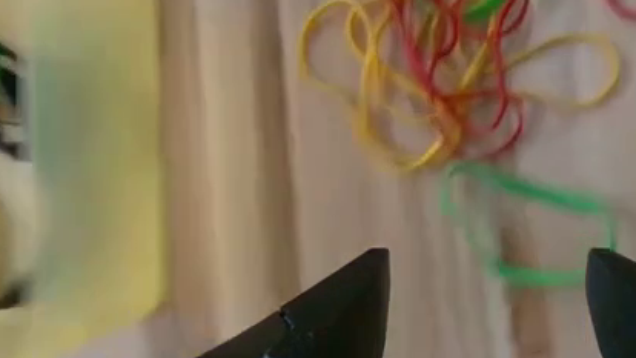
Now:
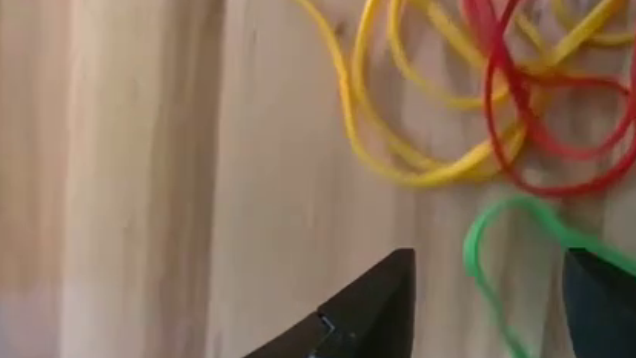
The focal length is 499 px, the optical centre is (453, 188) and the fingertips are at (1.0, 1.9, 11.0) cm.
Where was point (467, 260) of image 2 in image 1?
[445, 207]
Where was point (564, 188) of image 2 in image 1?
[490, 152]
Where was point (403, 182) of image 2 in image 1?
[400, 172]
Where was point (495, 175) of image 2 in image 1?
[449, 156]
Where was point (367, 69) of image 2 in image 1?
[370, 118]
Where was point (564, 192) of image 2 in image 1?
[489, 154]
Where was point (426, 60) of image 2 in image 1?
[399, 103]
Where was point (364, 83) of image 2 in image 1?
[369, 126]
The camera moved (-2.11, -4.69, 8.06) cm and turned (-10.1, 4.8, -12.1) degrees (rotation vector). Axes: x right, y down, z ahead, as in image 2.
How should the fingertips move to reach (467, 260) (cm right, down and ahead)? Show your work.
In image 1: (445, 207)
Lens distortion: small
With the camera's turn undone = (445, 207) rotated by (10.1, -4.8, 12.1) degrees = (408, 112)
Parallax in y = 112 − 260 = -148 px
Pixels from centre = 112 − 188 = -76 px
Depth = (focal length × move down − pixels from centre × move ahead) / parallax = (499 × (-4.69) − (-76) × 8.06) / (-148) = (-2340.31 − (-612.56)) / (-148) = -1727.75 / (-148) = 11.7 cm
Right of the camera = (x − centre x) × depth / focal length = (467 − 453) × 11.7 / 499 = 0.3 cm
Down from the camera = (y − centre y) × depth / focal length = (260 − 188) × 11.7 / 499 = 1.7 cm
From the fingertips = (right, down, depth) − fingertips = (0.3, 1.7, 11.7) − (1.0, 1.9, 11.0) = (-0.7, -0.2, 0.7) cm
Between the fingers? maybe
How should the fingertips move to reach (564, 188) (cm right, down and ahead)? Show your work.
In image 1: (490, 152)
Lens distortion: small
With the camera's turn undone = (490, 152) rotated by (10.1, -4.8, 12.1) degrees = (465, 67)
Parallax in y = 67 − 188 = -121 px
Pixels from centre = 67 − 188 = -121 px
Depth = (focal length × move down − pixels from centre × move ahead) / parallax = (499 × (-4.69) − (-121) × 8.06) / (-121) = (-2340.31 − (-975.26)) / (-121) = -1365.05 / (-121) = 11.3 cm
Right of the camera = (x − centre x) × depth / focal length = (564 − 453) × 11.3 / 499 = 2.5 cm
Down from the camera = (y − centre y) × depth / focal length = (188 − 188) × 11.3 / 499 = 0.0 cm
From the fingertips = (right, down, depth) − fingertips = (2.5, 0.0, 11.3) − (1.0, 1.9, 11.0) = (1.5, -1.9, 0.3) cm
Between the fingers? maybe
